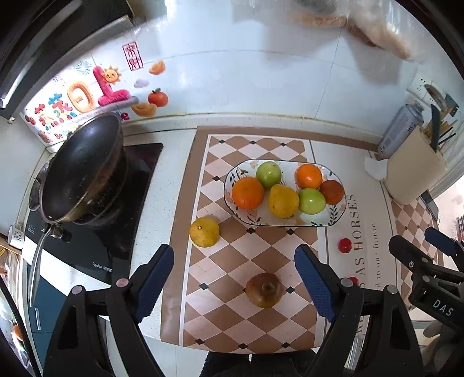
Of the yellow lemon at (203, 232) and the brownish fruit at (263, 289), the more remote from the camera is the yellow lemon.
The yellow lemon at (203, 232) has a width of 0.055 m.
